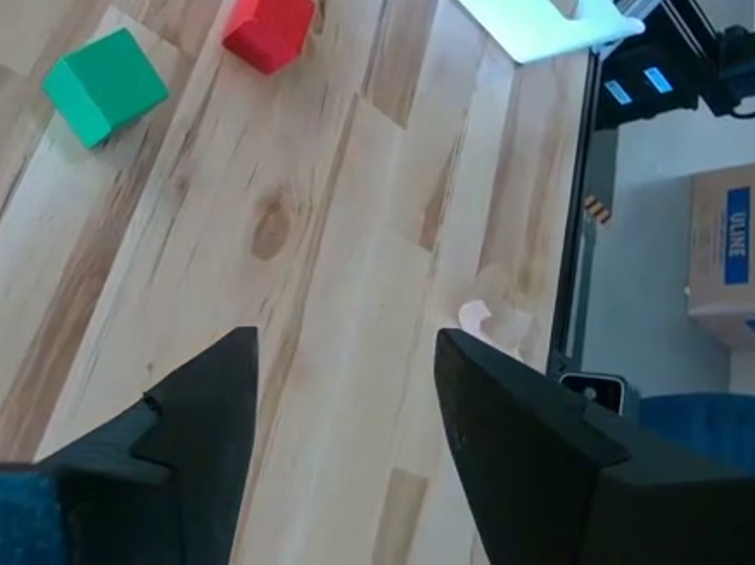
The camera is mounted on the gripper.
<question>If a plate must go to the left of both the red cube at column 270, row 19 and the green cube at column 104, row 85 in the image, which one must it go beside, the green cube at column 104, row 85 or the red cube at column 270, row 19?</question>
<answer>the green cube</answer>
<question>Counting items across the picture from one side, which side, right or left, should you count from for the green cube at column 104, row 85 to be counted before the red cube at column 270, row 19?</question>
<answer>left</answer>
